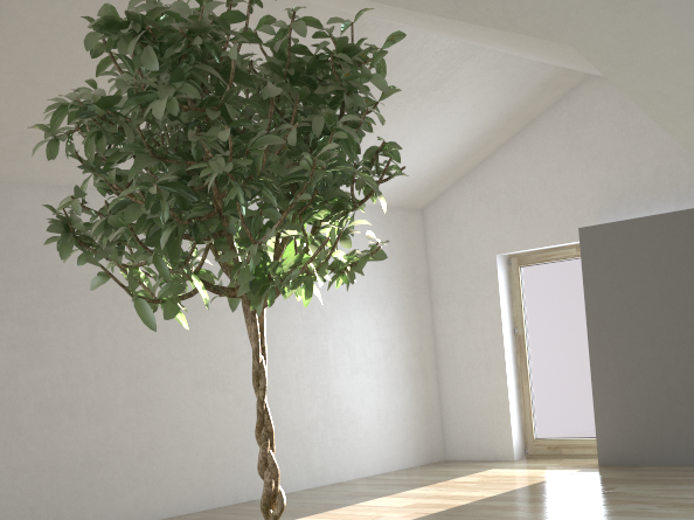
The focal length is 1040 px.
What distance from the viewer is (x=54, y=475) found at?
27.5 feet

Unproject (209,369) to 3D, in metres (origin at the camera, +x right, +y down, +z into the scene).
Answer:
(-1.20, 0.98, 9.45)

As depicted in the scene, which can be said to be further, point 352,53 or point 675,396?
point 675,396

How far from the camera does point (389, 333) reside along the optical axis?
36.0ft

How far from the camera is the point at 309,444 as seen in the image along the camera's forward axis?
10064 mm

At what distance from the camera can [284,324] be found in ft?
33.0

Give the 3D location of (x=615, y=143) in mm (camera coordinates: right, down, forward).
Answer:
(2503, -1109, 9691)

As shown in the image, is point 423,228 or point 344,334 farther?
point 423,228

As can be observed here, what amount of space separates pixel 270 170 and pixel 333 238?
28cm

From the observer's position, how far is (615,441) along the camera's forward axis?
926 cm

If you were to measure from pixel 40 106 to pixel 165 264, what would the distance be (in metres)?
5.98

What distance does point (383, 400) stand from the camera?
1079 cm

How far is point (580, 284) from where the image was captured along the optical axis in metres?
10.2

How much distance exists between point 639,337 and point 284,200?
7465mm

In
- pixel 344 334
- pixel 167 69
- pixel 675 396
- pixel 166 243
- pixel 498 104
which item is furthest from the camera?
pixel 344 334

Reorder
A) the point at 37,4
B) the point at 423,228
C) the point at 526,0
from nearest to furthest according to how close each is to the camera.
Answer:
the point at 526,0 < the point at 37,4 < the point at 423,228

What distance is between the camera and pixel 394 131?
9.71 meters

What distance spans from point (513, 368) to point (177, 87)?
9.09m

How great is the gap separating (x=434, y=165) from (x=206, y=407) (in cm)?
333

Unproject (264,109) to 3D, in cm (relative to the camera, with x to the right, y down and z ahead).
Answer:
(-16, -31, 226)

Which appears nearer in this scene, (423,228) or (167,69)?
(167,69)

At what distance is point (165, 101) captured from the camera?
1919 mm

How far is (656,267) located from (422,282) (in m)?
3.08
